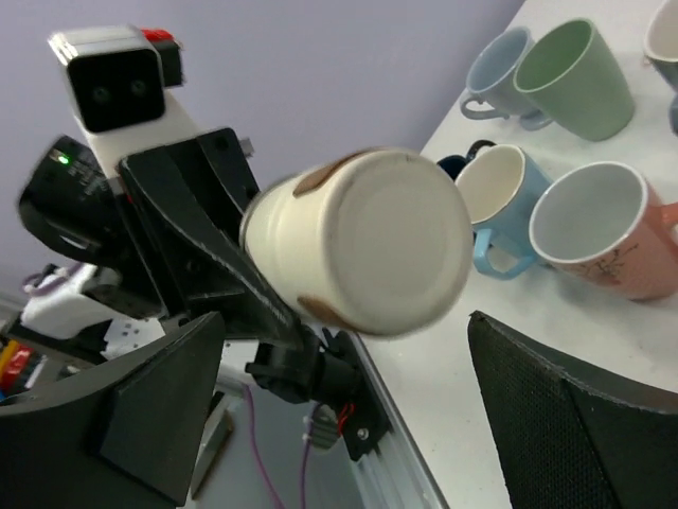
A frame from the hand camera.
For the spot at pixel column 477, row 18 versus the spot at pixel column 545, row 367, the deeper object is the spot at pixel column 477, row 18.
From the viewpoint of this photo, the spot at pixel column 181, row 252 is 20.1 centimetres away.
In the real scene, the spot at pixel column 225, row 35 and the spot at pixel column 320, row 434 are separated by 59.4 centimetres, point to point.
The straight-line distance between the spot at pixel column 181, row 252 and the spot at pixel column 424, row 429 is 35.6 centimetres.
